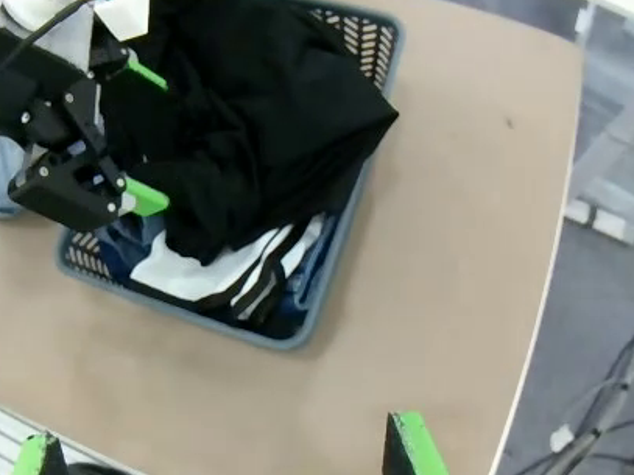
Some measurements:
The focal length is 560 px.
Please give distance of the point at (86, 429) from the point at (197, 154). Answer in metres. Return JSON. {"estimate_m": 0.304}
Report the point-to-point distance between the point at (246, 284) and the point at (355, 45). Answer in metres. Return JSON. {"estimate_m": 0.259}
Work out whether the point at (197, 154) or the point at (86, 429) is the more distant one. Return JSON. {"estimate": "point at (86, 429)"}
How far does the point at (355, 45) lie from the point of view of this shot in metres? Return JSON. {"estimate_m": 0.521}
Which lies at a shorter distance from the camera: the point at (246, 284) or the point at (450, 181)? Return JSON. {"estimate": "point at (246, 284)"}
